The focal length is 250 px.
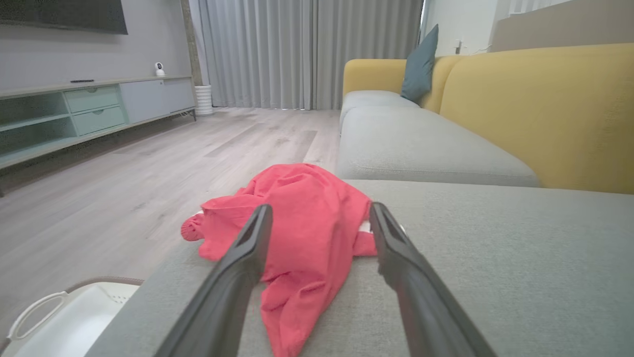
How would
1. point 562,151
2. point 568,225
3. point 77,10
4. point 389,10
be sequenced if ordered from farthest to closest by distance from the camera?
point 389,10
point 77,10
point 562,151
point 568,225

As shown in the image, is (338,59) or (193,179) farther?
(338,59)

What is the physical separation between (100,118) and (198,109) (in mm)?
1458

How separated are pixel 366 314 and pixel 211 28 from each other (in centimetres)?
429.2

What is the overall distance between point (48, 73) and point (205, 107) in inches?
63.10

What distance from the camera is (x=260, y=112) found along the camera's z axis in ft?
11.573

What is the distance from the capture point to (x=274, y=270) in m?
0.253

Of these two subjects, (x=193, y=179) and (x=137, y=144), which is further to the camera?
(x=137, y=144)

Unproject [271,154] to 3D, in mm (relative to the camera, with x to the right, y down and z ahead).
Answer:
(-330, -173, 1840)

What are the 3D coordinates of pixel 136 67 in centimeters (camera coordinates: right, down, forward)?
(-178.9, -110.9, 246.7)

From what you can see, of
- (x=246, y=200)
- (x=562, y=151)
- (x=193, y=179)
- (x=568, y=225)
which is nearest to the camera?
(x=246, y=200)

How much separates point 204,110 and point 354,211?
3393 mm

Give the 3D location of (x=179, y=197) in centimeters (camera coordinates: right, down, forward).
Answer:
(-69.1, 9.7, 124.7)

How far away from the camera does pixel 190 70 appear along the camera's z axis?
317.6 centimetres

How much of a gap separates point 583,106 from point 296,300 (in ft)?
2.742

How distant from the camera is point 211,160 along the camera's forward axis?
1.715 m

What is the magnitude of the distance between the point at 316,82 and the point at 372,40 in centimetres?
93.4

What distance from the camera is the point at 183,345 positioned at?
5.1 centimetres

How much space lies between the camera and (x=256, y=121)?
292.9 cm

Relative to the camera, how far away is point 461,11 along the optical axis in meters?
2.058

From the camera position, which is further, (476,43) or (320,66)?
(320,66)

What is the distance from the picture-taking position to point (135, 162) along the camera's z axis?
5.507ft

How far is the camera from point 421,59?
5.888 feet
